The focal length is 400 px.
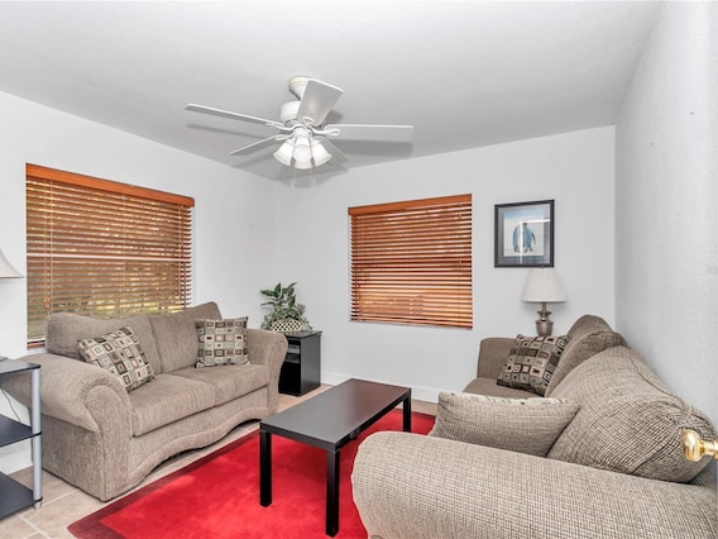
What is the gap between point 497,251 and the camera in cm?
369

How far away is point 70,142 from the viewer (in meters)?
2.86

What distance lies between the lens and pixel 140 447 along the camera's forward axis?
92.5 inches

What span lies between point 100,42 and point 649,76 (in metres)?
2.76

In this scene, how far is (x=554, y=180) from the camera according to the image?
11.4 ft

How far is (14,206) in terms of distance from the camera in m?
2.55

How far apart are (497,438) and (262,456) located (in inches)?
55.2

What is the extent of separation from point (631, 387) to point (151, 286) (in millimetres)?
3577

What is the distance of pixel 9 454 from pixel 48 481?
1.25 feet

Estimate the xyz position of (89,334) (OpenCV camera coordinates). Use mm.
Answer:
(-1865, 449, 2680)

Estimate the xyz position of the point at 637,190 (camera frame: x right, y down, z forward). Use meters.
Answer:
(1.57, -0.45, 2.30)

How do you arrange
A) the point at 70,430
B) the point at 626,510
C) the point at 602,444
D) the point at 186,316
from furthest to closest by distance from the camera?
the point at 186,316
the point at 70,430
the point at 602,444
the point at 626,510

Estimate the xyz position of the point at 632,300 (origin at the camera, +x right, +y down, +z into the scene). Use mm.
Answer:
(1630, 185, 2424)

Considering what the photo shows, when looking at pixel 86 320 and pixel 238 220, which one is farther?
pixel 238 220

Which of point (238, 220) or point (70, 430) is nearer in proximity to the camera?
point (70, 430)

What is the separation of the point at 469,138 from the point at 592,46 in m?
1.44

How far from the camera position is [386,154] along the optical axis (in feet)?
12.9

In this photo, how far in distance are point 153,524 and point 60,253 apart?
6.62 feet

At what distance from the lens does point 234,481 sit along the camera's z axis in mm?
2408

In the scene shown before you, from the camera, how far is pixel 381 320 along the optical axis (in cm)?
434

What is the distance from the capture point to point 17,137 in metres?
2.56

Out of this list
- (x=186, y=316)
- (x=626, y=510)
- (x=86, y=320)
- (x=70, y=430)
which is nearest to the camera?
(x=626, y=510)

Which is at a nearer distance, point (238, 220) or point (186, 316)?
point (186, 316)
